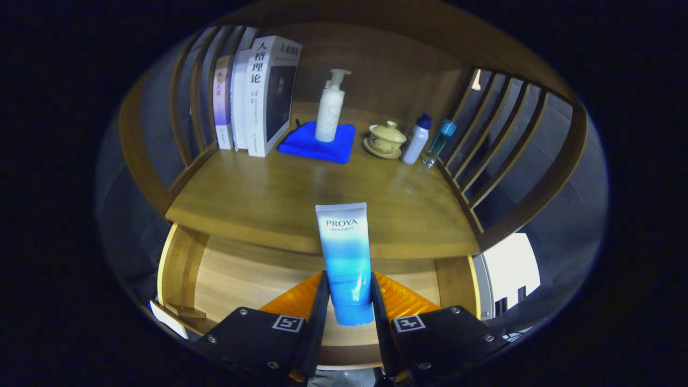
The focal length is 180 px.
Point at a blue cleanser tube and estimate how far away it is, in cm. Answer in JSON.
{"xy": [346, 258], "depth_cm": 11.9}
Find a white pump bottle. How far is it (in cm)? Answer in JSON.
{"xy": [330, 107], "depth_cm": 27.7}
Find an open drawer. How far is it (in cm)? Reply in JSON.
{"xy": [236, 274], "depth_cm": 23.3}
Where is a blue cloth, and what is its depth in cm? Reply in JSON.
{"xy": [320, 144], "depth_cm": 32.0}
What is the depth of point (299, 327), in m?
0.056
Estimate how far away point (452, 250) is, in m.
0.227
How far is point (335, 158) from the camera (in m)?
0.315
